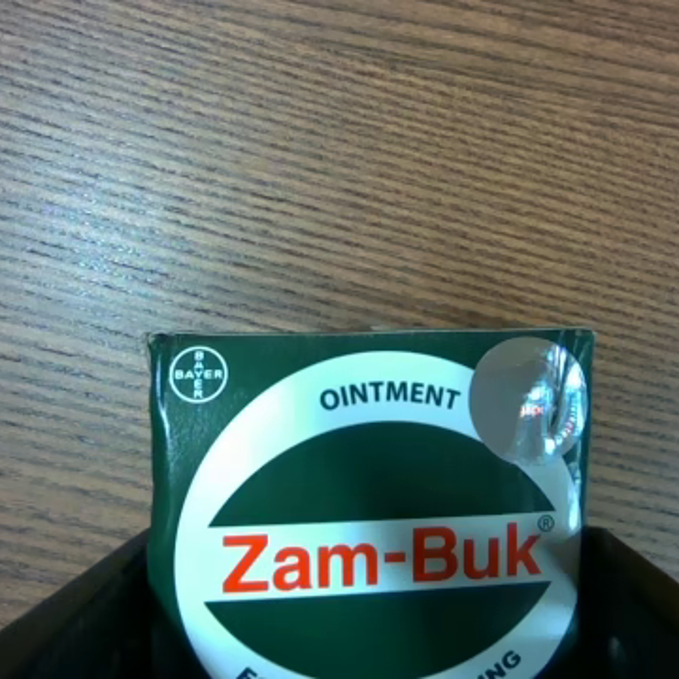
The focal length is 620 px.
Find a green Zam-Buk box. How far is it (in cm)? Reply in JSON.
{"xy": [370, 455], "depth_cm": 8.3}
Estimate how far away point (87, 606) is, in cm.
6.8
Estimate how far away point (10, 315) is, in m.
0.11
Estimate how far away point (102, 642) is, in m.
0.07
